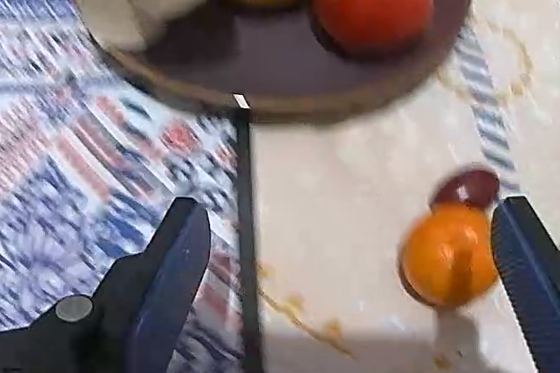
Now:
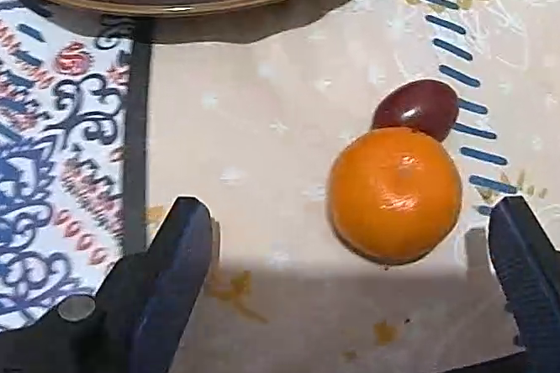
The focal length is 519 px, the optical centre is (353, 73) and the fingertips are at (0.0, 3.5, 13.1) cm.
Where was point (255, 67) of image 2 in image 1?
[337, 151]
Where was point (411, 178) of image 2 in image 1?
[467, 245]
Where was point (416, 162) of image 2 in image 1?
[466, 229]
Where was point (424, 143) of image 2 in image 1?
[471, 213]
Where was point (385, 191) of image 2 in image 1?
[449, 255]
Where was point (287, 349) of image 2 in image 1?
out of view
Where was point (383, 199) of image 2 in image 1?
[447, 261]
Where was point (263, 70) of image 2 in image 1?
[344, 153]
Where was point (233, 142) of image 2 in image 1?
[324, 215]
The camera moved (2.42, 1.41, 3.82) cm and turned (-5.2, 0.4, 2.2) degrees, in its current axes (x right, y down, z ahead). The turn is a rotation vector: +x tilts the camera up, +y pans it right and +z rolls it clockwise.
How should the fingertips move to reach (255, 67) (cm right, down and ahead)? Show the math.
Same point in image 1: (337, 151)
Lens distortion: small
With the camera's turn undone = (337, 151) rotated by (5.2, -0.4, -2.2) degrees = (336, 104)
Shift in x = 336 − 255 = 81 px
Pixels from centre = 336 − 353 = -17 px
Depth = (focal length × move right − pixels from centre × move ahead) ÷ shift = (519 × 2.42 − (-17) × 3.82) ÷ 81 = (1255.98 − (-64.94)) ÷ 81 = 1320.92 ÷ 81 = 16.3 cm
Right of the camera = (x − centre x) × depth ÷ focal length = (255 − 353) × 16.3 ÷ 519 = -3.1 cm
Down from the camera = (y − centre y) × depth ÷ focal length = (67 − 73) × 16.3 ÷ 519 = -0.2 cm
Offset = (right, down, depth) − fingertips = (-3.1, -0.2, 16.3) − (0.0, 3.5, 13.1) = (-3.1, -3.7, 3.2) cm
Between the fingers? no
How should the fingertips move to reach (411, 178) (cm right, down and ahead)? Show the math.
Same point in image 1: (467, 245)
Lens distortion: too large to triangulate
Depth ≈ 12.5 cm
Right of the camera = (x − centre x) × depth ÷ focal length = (411 − 353) × 12.5 ÷ 519 = 1.4 cm
Down from the camera = (y − centre y) × depth ÷ focal length = (178 − 73) × 12.5 ÷ 519 = 2.5 cm
Offset = (right, down, depth) − fingertips = (1.4, 2.5, 12.5) − (0.0, 3.5, 13.1) = (1.4, -1.0, -0.6) cm
Between the fingers? maybe
